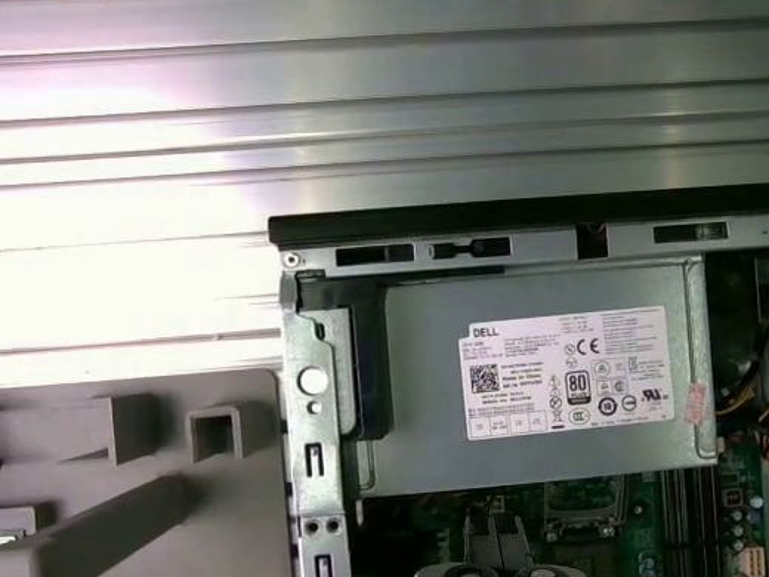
Input: Edge to edge, how wide is the power supply?
Output: 3.1 in
Input: How far away from the viewer does the socket sit?
Output: 14.2 in
Input: Tell me the distance between the socket at (580, 499) and the power supply at (547, 378).
Output: 6.7 in
Input: How long is the power supply, as best you can tell?
Output: 4.6 in
